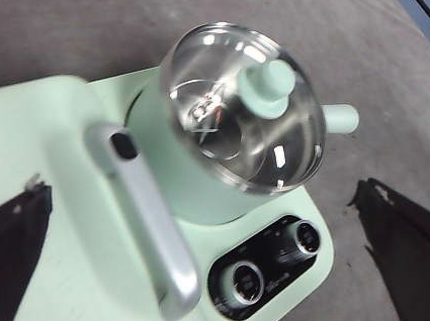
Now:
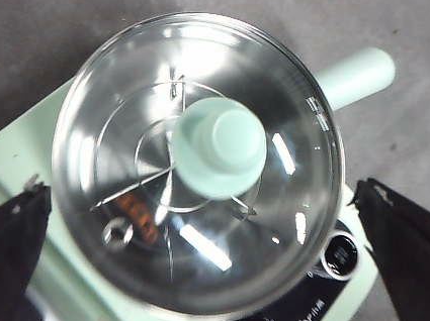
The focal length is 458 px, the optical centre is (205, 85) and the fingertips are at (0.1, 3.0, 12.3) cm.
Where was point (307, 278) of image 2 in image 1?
[279, 250]
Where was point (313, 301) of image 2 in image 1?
[282, 269]
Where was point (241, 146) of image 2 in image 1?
[282, 80]
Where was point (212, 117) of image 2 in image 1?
[267, 64]
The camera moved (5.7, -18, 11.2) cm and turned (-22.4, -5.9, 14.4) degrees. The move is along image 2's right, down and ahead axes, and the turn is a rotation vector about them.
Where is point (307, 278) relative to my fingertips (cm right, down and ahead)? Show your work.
Match in image 1: (279, 250)
Lens distortion: small
Corrected for the turn = (279, 250) rotated by (22.4, 5.9, -14.4) degrees = (339, 39)
Parallax in y = 39 − 278 = -239 px
Pixels from centre = 39 − 85 = -46 px
Depth = (focal length × move down − pixels from centre × move ahead) ÷ parallax = (458 × (-18) − (-46) × 11.2) ÷ (-239) = (-8244 − (-515.2)) ÷ (-239) = -7728.8 ÷ (-239) = 32.3 cm
Right of the camera = (x − centre x) × depth ÷ focal length = (307 − 205) × 32.3 ÷ 458 = 7.2 cm
Down from the camera = (y − centre y) × depth ÷ focal length = (278 − 85) × 32.3 ÷ 458 = 13.6 cm
Offset = (right, down, depth) − fingertips = (7.2, 13.6, 32.3) − (0.1, 3.0, 12.3) = (7.1, 10.6, 20.0) cm
Between the fingers? no
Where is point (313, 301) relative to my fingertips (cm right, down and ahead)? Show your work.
Match in image 1: (282, 269)
Lens distortion: small
Corrected for the turn = (282, 269) rotated by (22.4, 5.9, -14.4) degrees = (345, 55)
Parallax in y = 55 − 301 = -246 px
Pixels from centre = 55 − 85 = -30 px
Depth = (focal length × move down − pixels from centre × move ahead) ÷ parallax = (458 × (-18) − (-30) × 11.2) ÷ (-246) = (-8244 − (-336)) ÷ (-246) = -7908 ÷ (-246) = 32.1 cm
Right of the camera ≈ 7.4 cm
Down from the camera ≈ 15.1 cm
Offset = (right, down, depth) − fingertips = (7.4, 15.1, 32.1) − (0.1, 3.0, 12.3) = (7.3, 12.1, 19.8) cm
Between the fingers? no
